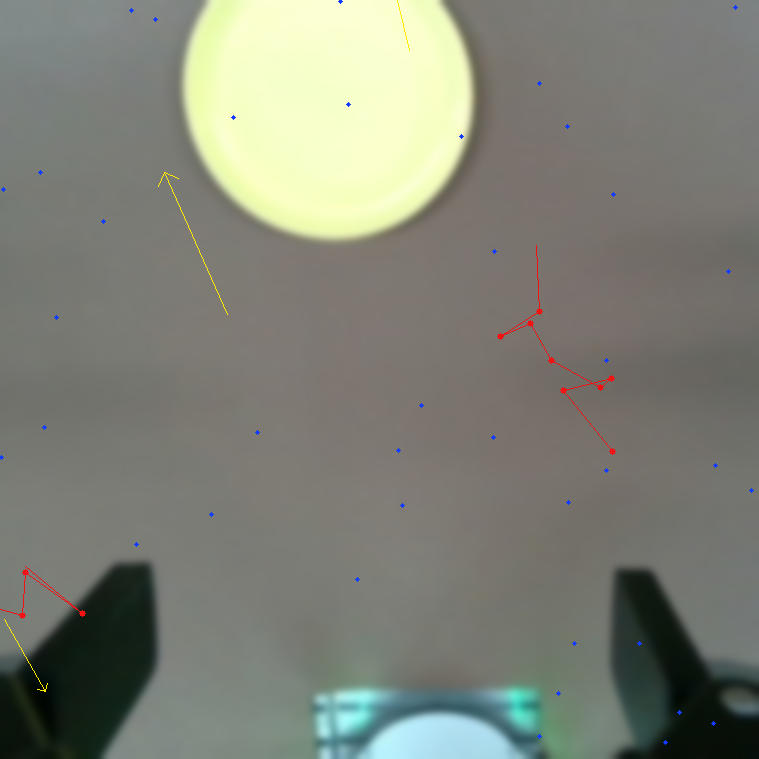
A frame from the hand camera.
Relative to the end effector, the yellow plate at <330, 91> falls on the left.
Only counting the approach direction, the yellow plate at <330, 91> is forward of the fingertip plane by 367 mm.
